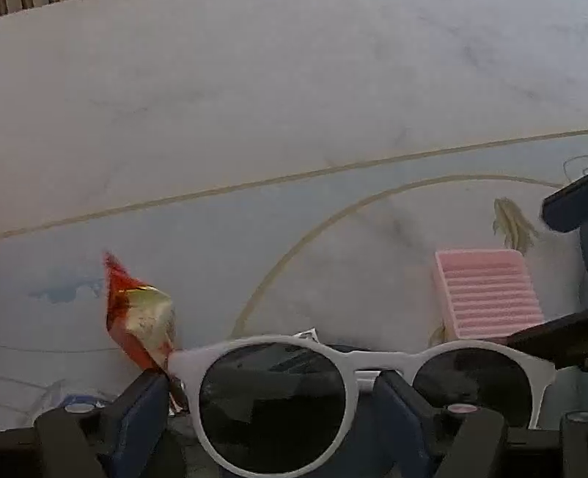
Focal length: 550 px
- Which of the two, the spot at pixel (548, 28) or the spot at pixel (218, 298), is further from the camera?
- The spot at pixel (548, 28), it's more distant.
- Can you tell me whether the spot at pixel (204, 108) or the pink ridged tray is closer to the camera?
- The pink ridged tray is in front.
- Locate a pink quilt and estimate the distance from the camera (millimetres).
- I don't see the pink quilt anywhere in the frame.
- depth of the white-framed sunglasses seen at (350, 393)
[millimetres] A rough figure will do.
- I'd say 146 millimetres.
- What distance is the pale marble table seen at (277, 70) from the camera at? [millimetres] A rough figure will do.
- That's 327 millimetres.
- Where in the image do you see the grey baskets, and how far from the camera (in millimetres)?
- I can't find the grey baskets in this picture.
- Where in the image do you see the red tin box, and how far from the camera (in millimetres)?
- I can't spot any red tin box.
